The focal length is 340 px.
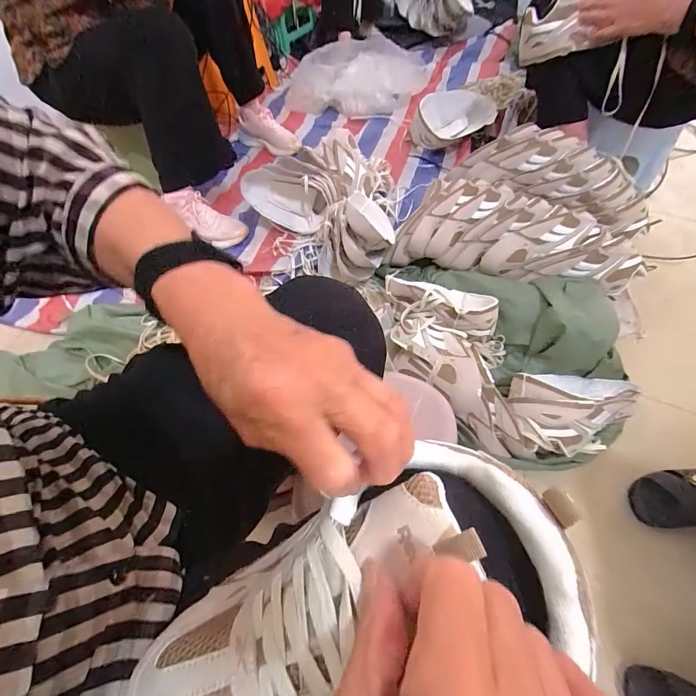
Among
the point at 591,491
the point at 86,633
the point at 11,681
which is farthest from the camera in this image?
the point at 591,491

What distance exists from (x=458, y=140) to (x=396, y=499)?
1292 millimetres

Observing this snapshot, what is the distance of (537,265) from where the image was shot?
0.757 meters

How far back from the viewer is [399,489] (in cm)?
17.6

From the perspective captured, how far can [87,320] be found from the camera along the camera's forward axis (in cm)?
78.1

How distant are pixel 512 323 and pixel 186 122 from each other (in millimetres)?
1133

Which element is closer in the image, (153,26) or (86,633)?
(86,633)

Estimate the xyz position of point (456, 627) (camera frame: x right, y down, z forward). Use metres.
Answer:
(0.032, 0.083, 0.102)

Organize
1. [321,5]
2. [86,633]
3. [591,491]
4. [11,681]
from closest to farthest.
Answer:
1. [11,681]
2. [86,633]
3. [591,491]
4. [321,5]

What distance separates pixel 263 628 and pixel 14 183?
0.291 metres

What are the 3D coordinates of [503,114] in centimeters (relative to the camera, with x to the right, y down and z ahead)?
(50.7, -76.1, 111.2)

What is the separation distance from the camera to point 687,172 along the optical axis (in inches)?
41.87

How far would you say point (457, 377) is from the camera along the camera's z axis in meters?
0.569

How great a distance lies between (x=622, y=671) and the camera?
0.491 m

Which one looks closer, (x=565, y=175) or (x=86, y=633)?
(x=86, y=633)

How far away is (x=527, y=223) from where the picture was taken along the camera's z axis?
74.7 cm

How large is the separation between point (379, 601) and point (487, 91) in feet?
5.026

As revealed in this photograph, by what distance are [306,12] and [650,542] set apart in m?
2.460

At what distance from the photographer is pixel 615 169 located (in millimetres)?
803

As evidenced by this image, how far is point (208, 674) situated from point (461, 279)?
2.519 feet

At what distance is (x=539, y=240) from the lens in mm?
743

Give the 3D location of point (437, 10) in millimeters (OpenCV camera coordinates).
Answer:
(371, -1405, 1415)

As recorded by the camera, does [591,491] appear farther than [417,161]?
No
